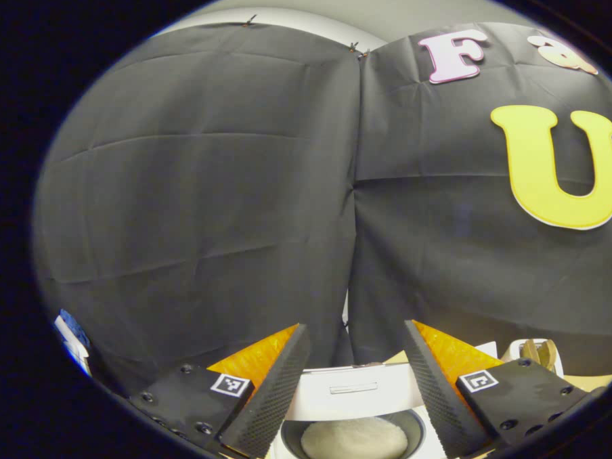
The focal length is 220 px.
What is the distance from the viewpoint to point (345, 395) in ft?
0.308

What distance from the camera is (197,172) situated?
1.616 feet

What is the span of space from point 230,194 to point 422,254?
53.8cm

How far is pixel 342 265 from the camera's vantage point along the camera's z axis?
646 mm

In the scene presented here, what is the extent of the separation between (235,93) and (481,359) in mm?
739

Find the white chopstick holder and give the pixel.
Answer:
[533, 350]

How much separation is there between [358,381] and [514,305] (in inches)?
18.35

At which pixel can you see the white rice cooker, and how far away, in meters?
(333, 397), 0.093 meters

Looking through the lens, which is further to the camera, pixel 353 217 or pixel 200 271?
pixel 353 217

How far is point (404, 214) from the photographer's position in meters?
0.556

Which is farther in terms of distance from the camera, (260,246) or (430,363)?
(260,246)

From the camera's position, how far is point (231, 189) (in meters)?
0.533

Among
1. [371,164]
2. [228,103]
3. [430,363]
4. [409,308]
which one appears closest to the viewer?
[430,363]

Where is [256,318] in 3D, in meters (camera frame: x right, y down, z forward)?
(-0.157, 0.291, 0.579)

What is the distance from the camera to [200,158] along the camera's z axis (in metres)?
0.489

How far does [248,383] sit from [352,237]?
609mm

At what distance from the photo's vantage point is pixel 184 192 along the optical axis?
486 millimetres

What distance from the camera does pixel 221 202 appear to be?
1.729ft

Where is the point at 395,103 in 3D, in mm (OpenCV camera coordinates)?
(250, -452, 521)
